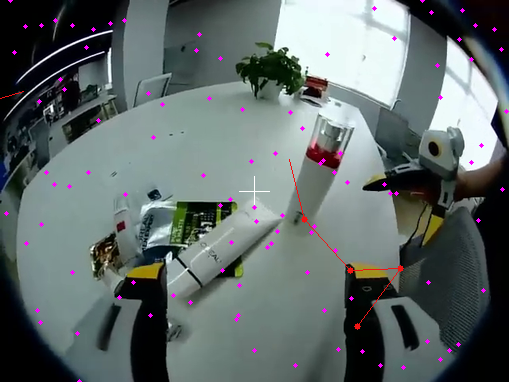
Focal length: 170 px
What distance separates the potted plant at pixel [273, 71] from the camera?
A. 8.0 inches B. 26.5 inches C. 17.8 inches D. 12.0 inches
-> B
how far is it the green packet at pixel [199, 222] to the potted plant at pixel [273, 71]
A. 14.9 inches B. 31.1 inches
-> B
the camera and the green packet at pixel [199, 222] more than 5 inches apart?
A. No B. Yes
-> B
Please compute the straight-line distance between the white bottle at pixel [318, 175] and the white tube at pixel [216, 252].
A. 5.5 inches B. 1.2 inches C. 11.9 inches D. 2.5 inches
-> A
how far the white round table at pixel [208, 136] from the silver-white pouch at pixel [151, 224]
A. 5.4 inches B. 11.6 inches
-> B
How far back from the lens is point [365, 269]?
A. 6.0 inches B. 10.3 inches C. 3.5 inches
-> C
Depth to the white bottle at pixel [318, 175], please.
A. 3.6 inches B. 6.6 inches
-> B
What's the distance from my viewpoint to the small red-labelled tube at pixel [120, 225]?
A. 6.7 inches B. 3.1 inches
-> A
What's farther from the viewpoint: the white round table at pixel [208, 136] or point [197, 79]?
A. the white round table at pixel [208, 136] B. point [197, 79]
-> B
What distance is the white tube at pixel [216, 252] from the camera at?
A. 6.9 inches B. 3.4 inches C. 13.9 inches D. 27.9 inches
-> A
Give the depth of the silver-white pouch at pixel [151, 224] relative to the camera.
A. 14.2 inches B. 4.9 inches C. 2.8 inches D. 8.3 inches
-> D
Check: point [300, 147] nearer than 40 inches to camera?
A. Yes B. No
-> A
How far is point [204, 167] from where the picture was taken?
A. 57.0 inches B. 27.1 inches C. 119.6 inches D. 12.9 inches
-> D
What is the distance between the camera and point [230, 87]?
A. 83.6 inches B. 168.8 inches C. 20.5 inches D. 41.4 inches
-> D
